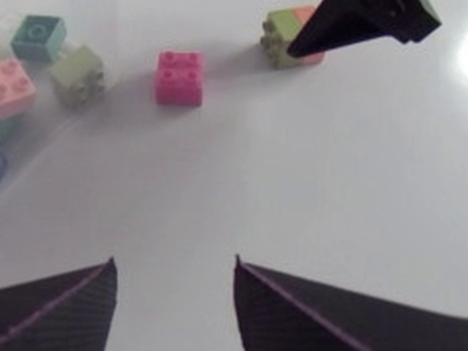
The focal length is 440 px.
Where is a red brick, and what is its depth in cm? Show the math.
Pixel: (181, 75)
Endpoints: (178, 51), (178, 106)
Size in the image = 106 - 51 = 55 px
Physical size ~ 3.8 cm
Depth = focal length * physical size / size in the image = 440 * 3.8 / 55 = 30.4 cm
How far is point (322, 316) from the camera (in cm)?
6.0
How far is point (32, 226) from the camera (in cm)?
26.2
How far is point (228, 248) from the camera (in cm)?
25.3
